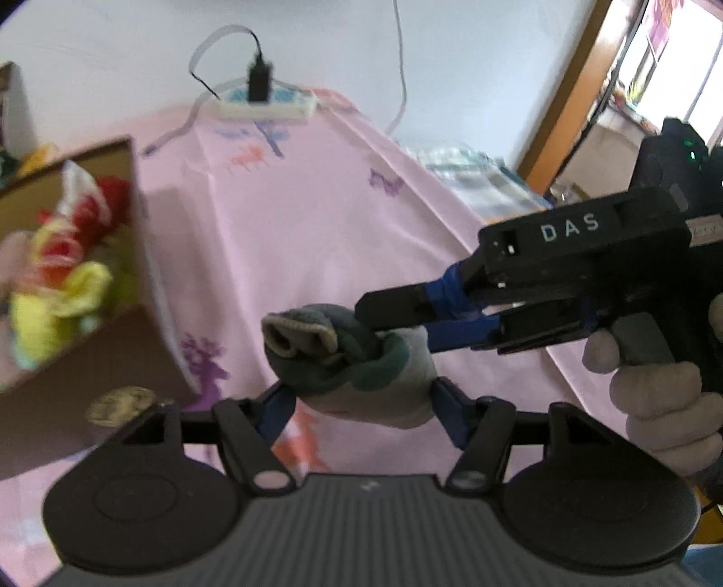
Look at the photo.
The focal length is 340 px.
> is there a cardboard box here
yep
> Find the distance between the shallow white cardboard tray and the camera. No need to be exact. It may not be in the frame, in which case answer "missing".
missing
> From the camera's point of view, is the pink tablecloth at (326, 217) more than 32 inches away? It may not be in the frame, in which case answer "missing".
nope
